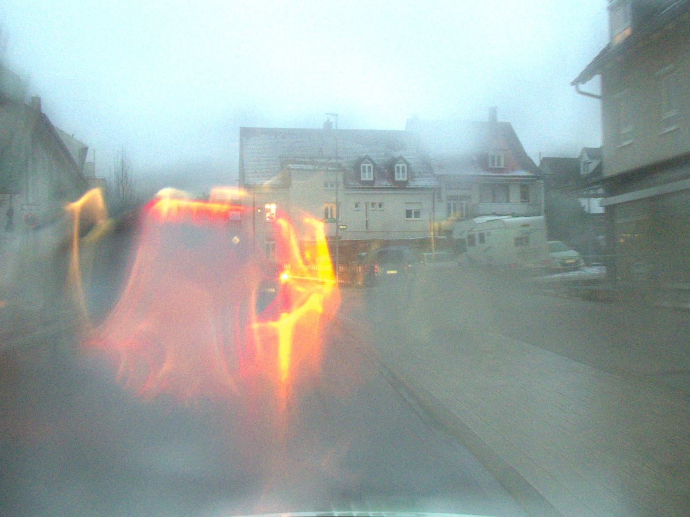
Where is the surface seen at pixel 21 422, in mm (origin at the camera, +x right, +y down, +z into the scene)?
(-3148, 1529, 6749)

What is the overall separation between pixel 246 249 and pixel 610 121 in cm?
4590

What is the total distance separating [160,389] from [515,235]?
89.0 feet

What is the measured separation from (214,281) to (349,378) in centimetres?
5671

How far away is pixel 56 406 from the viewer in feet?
24.2

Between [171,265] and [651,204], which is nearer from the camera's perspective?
[651,204]

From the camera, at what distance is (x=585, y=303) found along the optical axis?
1946cm

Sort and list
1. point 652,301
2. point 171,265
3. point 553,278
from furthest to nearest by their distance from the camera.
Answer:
point 171,265 → point 553,278 → point 652,301

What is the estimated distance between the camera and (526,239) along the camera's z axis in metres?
33.3

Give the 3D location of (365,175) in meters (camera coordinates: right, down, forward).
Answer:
(1.70, -6.50, 57.11)

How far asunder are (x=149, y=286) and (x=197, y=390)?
24834mm

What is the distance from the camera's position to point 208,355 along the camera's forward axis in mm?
10857

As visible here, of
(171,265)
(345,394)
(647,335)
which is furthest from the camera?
(171,265)

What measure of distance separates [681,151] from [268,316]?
13185 millimetres

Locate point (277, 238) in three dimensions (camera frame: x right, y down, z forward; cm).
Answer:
(-539, -155, 5551)

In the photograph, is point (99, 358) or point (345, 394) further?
point (99, 358)

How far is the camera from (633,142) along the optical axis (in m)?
21.0

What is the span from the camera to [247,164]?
5675cm

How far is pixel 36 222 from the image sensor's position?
96.6ft

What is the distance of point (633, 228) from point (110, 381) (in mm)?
17314

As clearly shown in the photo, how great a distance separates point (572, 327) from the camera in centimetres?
1362

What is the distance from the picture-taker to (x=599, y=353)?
33.6 feet

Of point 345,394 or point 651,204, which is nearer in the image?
point 345,394
